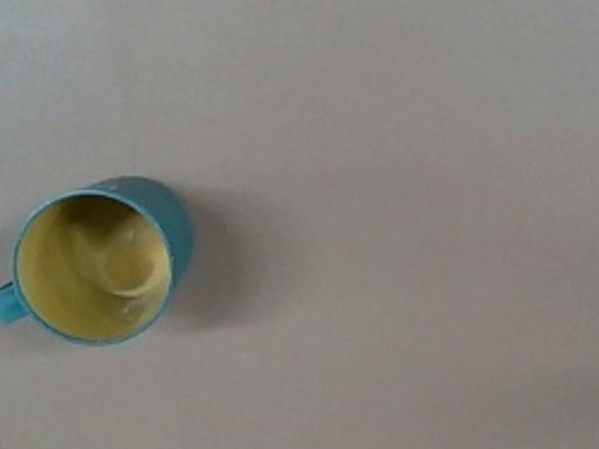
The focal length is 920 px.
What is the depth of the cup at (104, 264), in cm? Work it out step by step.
Real size ≈ 9.3 cm
Endpoints: (25, 226), (171, 296)
Size in pixels = √((171 - 25)² + (296 - 226)²) = 162 px
Distance = focal length × real size / size in pixels = 920 × 9.3 / 162 = 52.8 cm
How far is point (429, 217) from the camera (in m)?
0.560
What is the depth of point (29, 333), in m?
0.575
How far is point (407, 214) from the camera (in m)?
0.559
